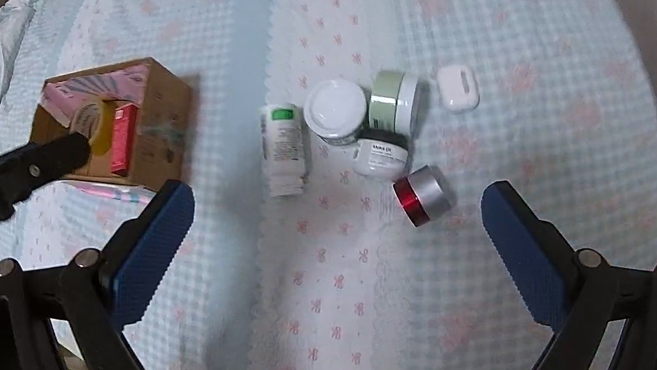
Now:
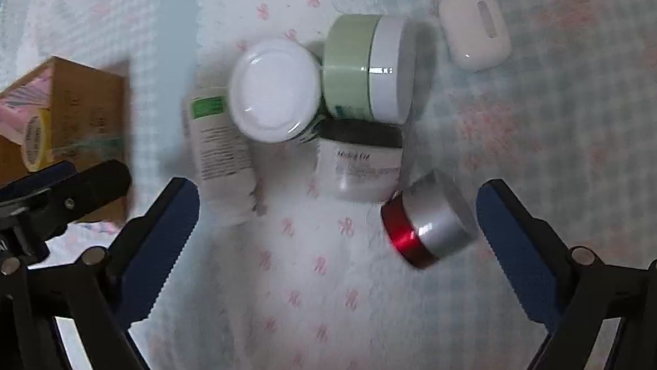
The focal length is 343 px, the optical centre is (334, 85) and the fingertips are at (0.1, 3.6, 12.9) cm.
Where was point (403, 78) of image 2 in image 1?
[413, 111]
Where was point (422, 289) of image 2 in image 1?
[415, 244]
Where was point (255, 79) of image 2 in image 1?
[324, 99]
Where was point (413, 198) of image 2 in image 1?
[415, 177]
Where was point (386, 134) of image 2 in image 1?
[401, 140]
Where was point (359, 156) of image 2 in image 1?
[385, 149]
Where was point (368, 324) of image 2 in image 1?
[374, 271]
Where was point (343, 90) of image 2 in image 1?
[380, 111]
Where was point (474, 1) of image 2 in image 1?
[458, 70]
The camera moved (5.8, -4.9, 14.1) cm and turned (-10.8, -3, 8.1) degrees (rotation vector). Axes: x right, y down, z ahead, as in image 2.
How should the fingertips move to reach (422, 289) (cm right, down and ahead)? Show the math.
In image 1: (415, 244)
Lens distortion: too large to triangulate
Depth by eye ≈ 19.9 cm
Right of the camera ≈ 6.1 cm
Down from the camera ≈ 14.0 cm
From the fingertips = (right, down, depth) - fingertips = (6.1, 14.0, 19.9) - (0.1, 3.6, 12.9) = (6.0, 10.4, 7.0) cm
Would the fingertips close on that exact spot? no
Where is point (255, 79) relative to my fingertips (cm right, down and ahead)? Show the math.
In image 1: (324, 99)
Lens distortion: small
Without the rotation = (324, 99) rotated by (10.8, 3, -8.1) degrees = (339, 34)
Parallax in x = 339 - 255 = 84 px
Pixels from centre = 339 - 334 = 5 px
Depth = (focal length · move right - pixels from centre · move ahead) / parallax = (343 · 5.8 - 5 · 14.1) / 84 = (1989.4 - 70.5) / 84 = 1918.9 / 84 = 22.8 cm
Right of the camera = (x - centre x) · depth / focal length = (255 - 334) · 22.8 / 343 = -5.3 cm
Down from the camera = (y - centre y) · depth / focal length = (79 - 85) · 22.8 / 343 = -0.4 cm
From the fingertips = (right, down, depth) - fingertips = (-5.3, -0.4, 22.8) - (0.1, 3.6, 12.9) = (-5.4, -4.0, 9.9) cm
Would the fingertips close on that exact spot? no
